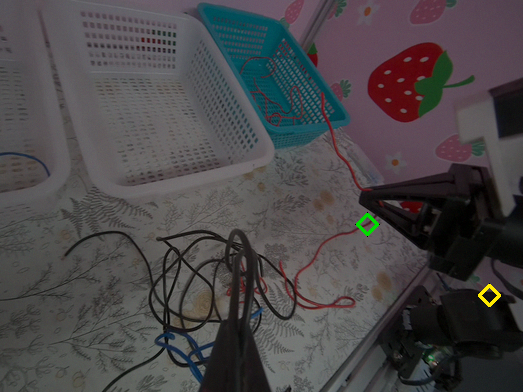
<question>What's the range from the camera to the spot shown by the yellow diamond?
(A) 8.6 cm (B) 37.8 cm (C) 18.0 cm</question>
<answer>B</answer>
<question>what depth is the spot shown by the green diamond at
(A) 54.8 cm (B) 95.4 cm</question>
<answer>A</answer>
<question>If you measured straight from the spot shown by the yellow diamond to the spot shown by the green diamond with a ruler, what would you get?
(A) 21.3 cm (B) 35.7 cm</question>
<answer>A</answer>
